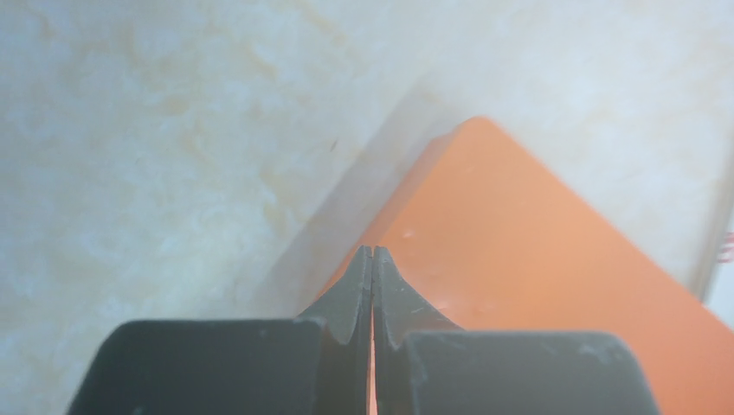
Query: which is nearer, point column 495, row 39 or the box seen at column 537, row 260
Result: The box seen at column 537, row 260
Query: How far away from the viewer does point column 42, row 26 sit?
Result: 0.226 m
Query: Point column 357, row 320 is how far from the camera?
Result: 0.079 m
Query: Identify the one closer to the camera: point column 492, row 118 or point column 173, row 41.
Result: Point column 173, row 41
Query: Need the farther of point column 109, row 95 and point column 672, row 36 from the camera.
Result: Point column 672, row 36
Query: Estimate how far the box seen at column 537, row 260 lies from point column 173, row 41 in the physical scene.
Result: 0.272 m
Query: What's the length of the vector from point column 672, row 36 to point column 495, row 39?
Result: 0.178 m
